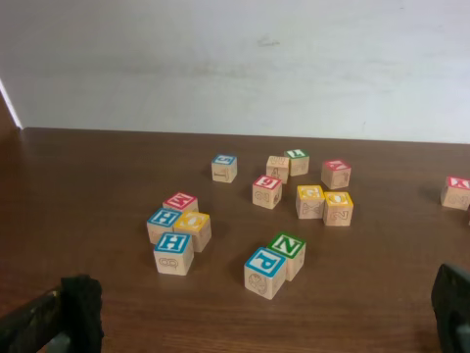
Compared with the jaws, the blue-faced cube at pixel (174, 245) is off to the left.
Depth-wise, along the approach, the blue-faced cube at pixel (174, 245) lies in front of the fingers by 7.0 inches.
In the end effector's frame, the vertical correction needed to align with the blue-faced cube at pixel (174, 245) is 4.9 inches down.
